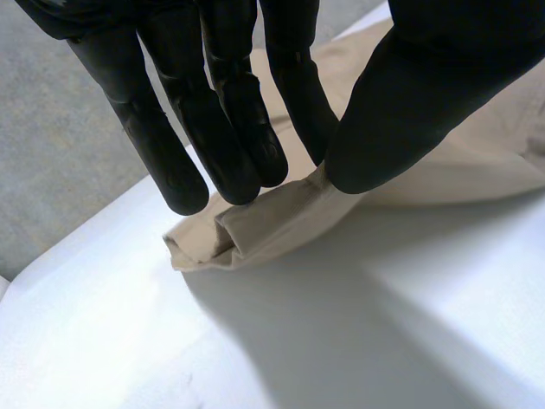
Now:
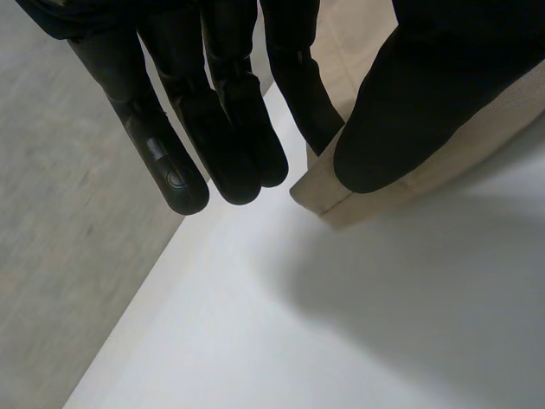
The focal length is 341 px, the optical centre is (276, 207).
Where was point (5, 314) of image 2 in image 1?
[53, 162]
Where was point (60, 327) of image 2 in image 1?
[83, 184]
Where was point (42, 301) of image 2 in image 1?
[78, 163]
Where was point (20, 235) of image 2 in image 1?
[79, 116]
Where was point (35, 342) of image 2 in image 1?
[65, 187]
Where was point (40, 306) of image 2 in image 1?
[75, 166]
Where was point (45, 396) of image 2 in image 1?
[59, 223]
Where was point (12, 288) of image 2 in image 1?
[63, 148]
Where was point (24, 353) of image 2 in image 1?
[56, 192]
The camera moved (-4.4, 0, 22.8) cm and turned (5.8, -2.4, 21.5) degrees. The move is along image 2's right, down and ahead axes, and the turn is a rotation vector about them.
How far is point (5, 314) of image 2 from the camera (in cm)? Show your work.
Match in image 1: (53, 162)
Lens distortion: small
Without the rotation = (53, 162) rotated by (-5.8, 2.4, -21.5) degrees = (77, 277)
Disparity in x = 77 − 5 = 72 px
Pixels from centre = 77 − 276 = -199 px
Depth = (focal length × move right − pixels from centre × move ahead) ÷ disparity = (341 × (-4.4) − (-199) × 22.8) ÷ 72 = (-1500.4 − (-4537.2)) ÷ 72 = 3036.8 ÷ 72 = 42.2 cm
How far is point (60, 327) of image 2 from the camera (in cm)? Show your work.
Match in image 1: (83, 184)
Lens distortion: small
Without the rotation = (83, 184) rotated by (-5.8, 2.4, -21.5) degrees = (111, 287)
Disparity in x = 111 − 60 = 51 px
Pixels from centre = 111 − 276 = -165 px
Depth = (focal length × move right − pixels from centre × move ahead) ÷ disparity = (341 × (-4.4) − (-165) × 22.8) ÷ 51 = (-1500.4 − (-3762)) ÷ 51 = 2261.6 ÷ 51 = 44.3 cm
